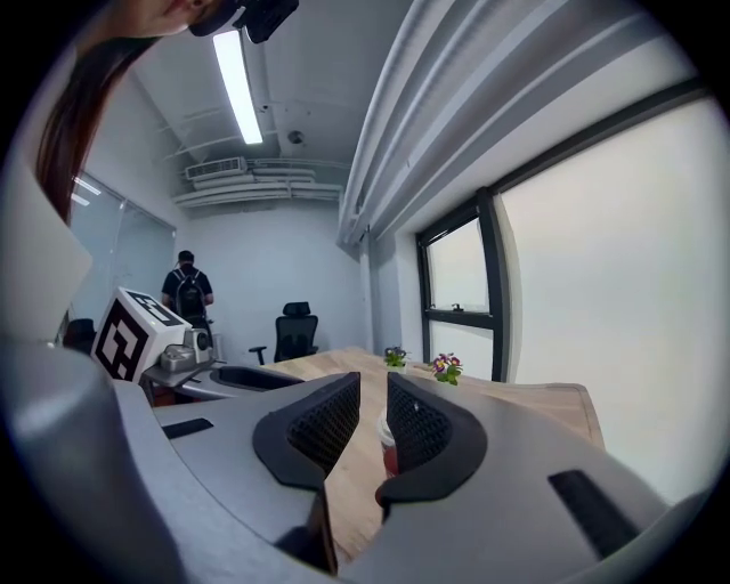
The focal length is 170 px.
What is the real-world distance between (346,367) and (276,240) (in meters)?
2.487

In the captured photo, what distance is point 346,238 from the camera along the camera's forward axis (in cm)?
256.8

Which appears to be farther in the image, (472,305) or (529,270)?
(472,305)

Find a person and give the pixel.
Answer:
(185,288)

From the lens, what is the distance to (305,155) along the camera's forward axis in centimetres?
220.1

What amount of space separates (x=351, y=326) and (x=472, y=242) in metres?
2.157

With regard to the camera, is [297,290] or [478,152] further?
[297,290]

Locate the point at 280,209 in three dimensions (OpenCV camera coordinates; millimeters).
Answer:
(-1566, -1375, 2562)

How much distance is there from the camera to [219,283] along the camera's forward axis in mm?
2204

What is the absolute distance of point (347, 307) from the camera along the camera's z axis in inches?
108.98

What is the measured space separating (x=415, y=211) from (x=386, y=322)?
4.596ft

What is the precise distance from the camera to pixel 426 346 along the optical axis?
5.926ft

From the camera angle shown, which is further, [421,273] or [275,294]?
[275,294]

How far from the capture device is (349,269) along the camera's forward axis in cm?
282.1

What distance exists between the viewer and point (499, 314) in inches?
36.08

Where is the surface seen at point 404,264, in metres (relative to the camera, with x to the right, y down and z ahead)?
(0.340, -0.280, 1.804)

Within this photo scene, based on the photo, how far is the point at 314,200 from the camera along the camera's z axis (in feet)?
8.964

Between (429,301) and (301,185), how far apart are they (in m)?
2.425

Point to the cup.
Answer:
[388,443]
